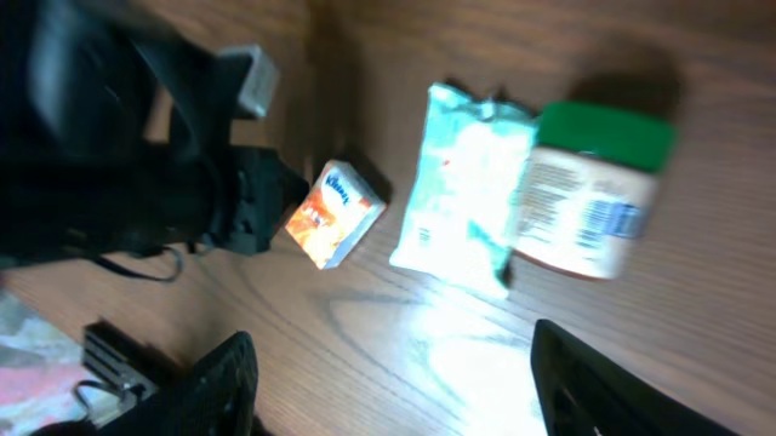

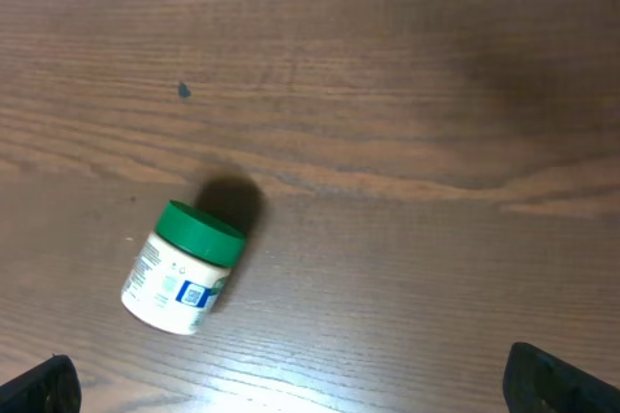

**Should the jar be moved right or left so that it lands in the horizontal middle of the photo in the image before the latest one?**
left

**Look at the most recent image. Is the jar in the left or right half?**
left

